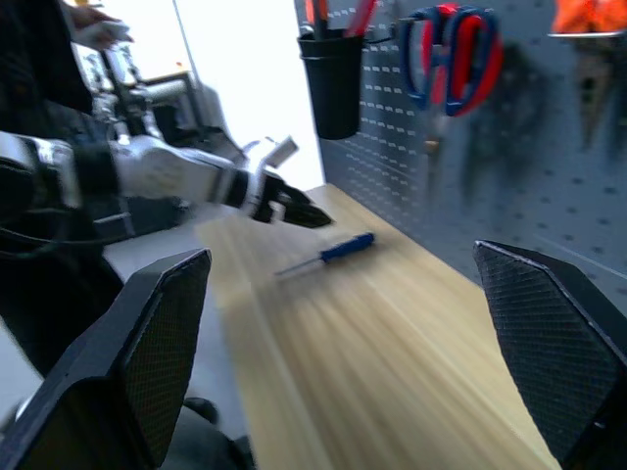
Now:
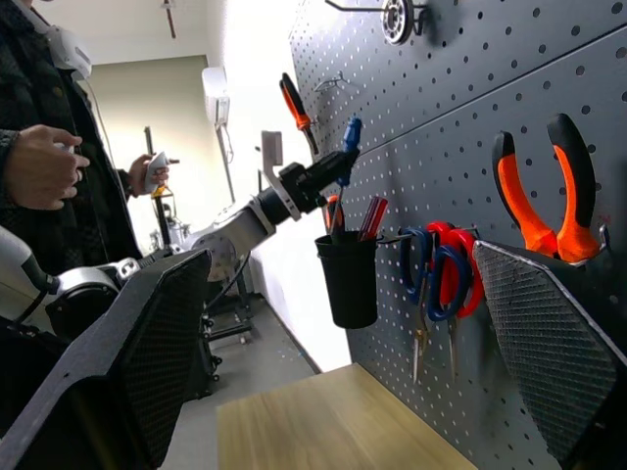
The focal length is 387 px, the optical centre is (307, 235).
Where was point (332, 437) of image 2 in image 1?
[310, 244]
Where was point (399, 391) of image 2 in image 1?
[371, 204]
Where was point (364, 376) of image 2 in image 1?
[341, 196]
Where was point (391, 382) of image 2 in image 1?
[364, 197]
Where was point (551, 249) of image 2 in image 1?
[586, 18]
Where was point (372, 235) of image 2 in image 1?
[362, 32]
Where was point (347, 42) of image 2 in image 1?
out of view
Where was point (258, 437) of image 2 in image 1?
[239, 247]
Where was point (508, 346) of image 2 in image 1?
on the gripper
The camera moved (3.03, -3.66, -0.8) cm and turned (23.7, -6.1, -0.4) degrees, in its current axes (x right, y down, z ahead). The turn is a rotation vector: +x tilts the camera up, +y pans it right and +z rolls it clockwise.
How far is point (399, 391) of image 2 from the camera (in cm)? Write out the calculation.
In image 1: (371, 204)
Lens distortion: small
Corrected for the turn = (371, 204) rotated by (-23.7, 6.1, 0.4) degrees = (419, 371)
Parallax in x = 419 - 399 = 20 px
Pixels from centre = 419 - 307 = 112 px
Depth = (focal length * move right - pixels from centre * move ahead) / parallax = (387 * 3.03 - 112 * (-0.8)) / 20 = (1172.61 - (-89.6)) / 20 = 1262.21 / 20 = 63.1 cm
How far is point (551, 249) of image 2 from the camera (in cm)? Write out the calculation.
In image 1: (586, 18)
Lens distortion: small
Corrected for the turn = (586, 18) rotated by (-23.7, 6.1, 0.4) degrees = (612, 190)
Parallax in x = 612 - 551 = 61 px
Pixels from centre = 612 - 307 = 305 px
Depth = (focal length * move right - pixels from centre * move ahead) / parallax = (387 * 3.03 - 305 * (-0.8)) / 61 = (1172.61 - (-244)) / 61 = 1416.61 / 61 = 23.2 cm
